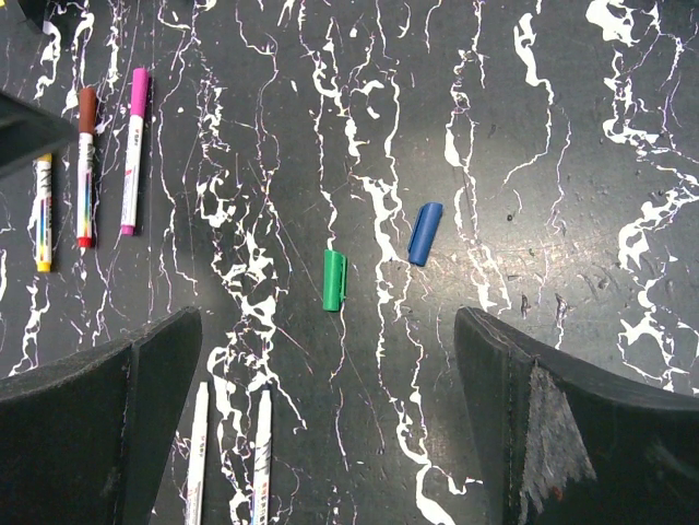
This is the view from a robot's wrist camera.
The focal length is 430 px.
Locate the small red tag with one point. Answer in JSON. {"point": null}
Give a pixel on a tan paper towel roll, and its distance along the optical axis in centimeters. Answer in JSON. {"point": null, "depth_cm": null}
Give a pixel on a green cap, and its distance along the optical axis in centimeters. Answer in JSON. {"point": [334, 280], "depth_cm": 29}
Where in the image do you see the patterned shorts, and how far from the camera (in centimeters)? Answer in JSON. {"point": null, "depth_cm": null}
